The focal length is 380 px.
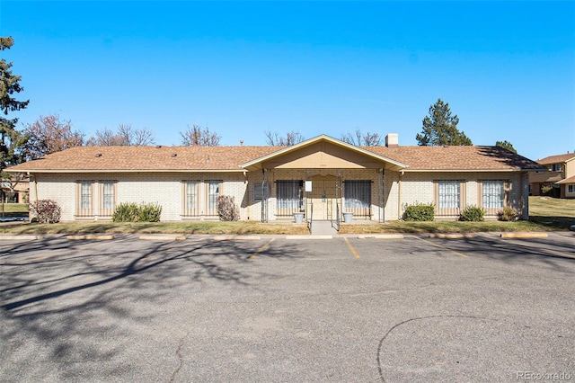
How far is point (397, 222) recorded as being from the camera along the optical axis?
19.0 m

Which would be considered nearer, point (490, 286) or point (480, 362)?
point (480, 362)

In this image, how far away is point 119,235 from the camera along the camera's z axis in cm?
1584

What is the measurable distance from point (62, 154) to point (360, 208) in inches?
712

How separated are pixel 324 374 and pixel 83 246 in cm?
1154

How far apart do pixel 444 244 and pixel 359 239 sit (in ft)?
9.60

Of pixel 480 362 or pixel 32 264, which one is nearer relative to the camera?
pixel 480 362

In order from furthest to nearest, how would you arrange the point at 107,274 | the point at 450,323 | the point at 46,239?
the point at 46,239 → the point at 107,274 → the point at 450,323

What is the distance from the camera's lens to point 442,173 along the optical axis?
20438 millimetres

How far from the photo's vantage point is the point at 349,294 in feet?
21.2

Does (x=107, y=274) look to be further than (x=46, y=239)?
No

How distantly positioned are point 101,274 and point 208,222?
36.8ft

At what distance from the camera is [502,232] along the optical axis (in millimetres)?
15930

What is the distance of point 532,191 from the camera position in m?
53.9

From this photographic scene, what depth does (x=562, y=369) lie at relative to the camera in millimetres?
3697

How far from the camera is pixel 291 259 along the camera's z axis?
32.6 ft

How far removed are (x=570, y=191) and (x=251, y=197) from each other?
44.7 metres

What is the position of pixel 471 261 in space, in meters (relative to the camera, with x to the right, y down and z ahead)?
(4.53, 1.72, 9.38)

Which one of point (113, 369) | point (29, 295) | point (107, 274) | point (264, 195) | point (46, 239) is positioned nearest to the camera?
point (113, 369)

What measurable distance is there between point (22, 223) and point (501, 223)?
2461 centimetres

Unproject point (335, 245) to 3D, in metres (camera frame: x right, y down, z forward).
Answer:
(1.57, 1.78, 12.44)

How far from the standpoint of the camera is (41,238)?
15.1 metres

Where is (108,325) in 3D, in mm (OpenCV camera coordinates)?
(-2370, 1776, 5027)
